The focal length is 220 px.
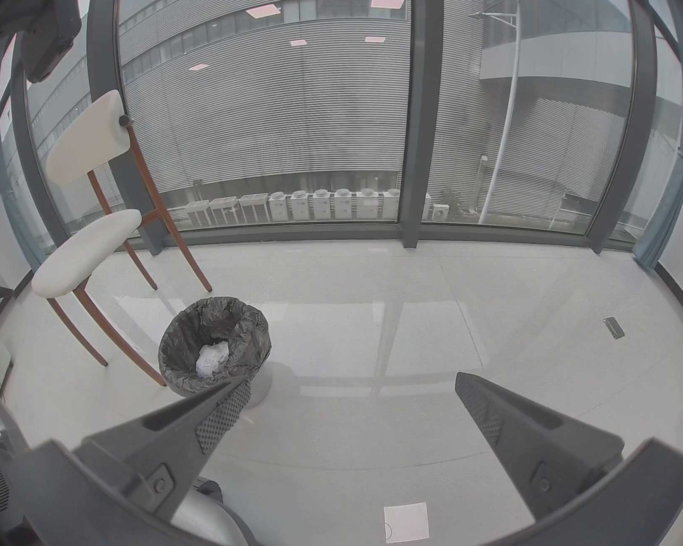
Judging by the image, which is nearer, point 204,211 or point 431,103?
point 431,103

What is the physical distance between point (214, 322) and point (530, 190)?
1.517 metres

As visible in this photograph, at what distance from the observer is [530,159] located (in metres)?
0.784

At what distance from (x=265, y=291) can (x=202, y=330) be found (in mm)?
358

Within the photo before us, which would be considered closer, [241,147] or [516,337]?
[516,337]

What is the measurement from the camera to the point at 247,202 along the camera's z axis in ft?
3.486

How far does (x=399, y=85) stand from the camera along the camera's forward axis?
2.240 ft

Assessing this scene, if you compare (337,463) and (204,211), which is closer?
(337,463)

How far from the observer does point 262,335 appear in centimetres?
47.2

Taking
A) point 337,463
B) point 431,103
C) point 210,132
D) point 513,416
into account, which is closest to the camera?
point 513,416

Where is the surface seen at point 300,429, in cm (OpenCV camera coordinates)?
(-10.3, 38.3, 45.8)

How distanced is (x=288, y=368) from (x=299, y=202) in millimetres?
788

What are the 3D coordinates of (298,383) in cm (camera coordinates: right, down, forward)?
(-12.3, 30.6, 55.9)

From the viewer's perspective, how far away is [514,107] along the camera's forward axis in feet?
2.118

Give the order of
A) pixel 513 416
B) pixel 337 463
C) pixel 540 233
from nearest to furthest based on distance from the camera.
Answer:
1. pixel 513 416
2. pixel 337 463
3. pixel 540 233

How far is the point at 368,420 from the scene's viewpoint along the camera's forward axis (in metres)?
0.472

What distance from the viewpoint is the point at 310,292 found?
2.704 feet

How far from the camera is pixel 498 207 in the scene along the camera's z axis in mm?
985

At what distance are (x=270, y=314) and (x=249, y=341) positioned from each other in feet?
1.066

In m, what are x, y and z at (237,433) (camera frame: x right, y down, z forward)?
(-0.267, 0.404, 0.442)

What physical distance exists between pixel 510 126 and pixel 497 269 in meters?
0.682

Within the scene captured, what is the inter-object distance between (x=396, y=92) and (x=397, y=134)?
7.00 inches

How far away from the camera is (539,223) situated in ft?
3.309
